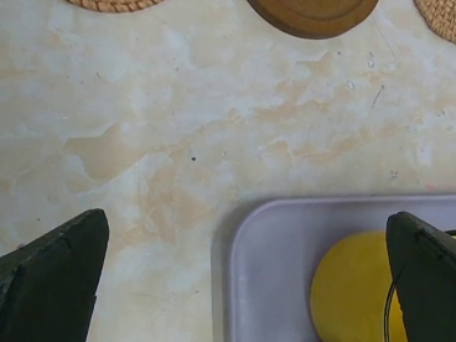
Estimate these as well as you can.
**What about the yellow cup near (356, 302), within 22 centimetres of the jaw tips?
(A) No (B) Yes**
(B) Yes

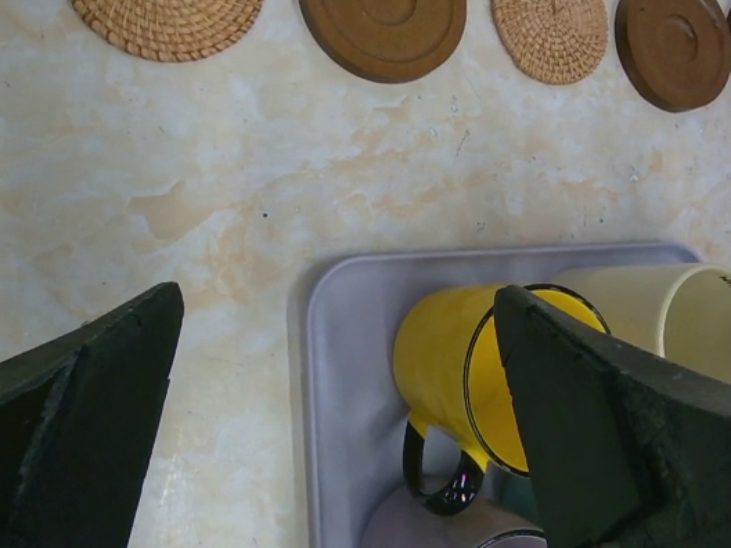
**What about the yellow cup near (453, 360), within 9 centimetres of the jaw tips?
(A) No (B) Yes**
(A) No

